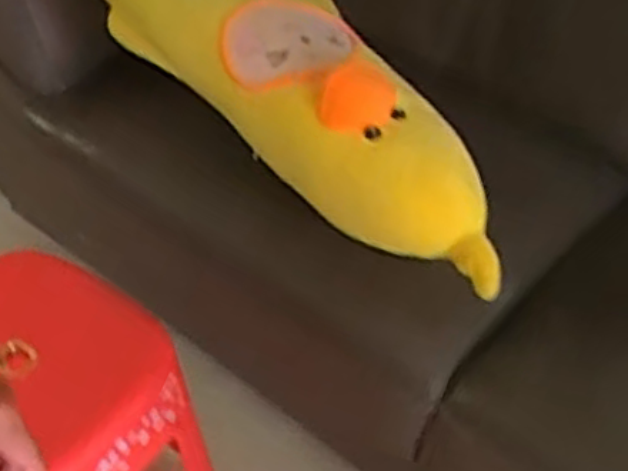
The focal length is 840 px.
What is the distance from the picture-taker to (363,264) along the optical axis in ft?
3.46

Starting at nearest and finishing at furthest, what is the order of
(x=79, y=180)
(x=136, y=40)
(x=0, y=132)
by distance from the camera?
1. (x=136, y=40)
2. (x=79, y=180)
3. (x=0, y=132)

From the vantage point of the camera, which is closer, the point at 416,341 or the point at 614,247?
the point at 416,341

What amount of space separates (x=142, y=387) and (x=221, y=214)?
0.36 m

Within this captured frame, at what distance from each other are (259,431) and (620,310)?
1.747ft

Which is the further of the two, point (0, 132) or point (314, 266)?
point (0, 132)

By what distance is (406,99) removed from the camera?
3.409 feet

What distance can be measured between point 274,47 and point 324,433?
55.0 cm

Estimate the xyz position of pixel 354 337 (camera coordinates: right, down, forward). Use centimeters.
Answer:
(5.1, 13.0, 107.3)

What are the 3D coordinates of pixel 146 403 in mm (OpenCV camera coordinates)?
(-172, 172, 841)

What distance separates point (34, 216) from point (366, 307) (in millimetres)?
730

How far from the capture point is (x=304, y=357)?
112.6 cm

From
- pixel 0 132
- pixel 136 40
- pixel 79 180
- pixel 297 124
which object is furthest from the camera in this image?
pixel 0 132

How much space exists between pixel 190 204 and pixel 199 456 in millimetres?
361

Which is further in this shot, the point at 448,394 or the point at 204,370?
the point at 204,370

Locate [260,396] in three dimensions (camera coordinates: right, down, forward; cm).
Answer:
(-8.2, 24.5, 126.6)

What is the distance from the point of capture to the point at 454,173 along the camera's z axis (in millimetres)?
956

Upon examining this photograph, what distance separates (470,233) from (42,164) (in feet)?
2.44

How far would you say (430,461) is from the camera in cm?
112.4

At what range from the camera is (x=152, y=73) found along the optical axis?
1164 millimetres

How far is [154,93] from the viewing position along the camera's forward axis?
3.851 ft

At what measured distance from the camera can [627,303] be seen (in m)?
1.20

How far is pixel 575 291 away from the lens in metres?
1.18
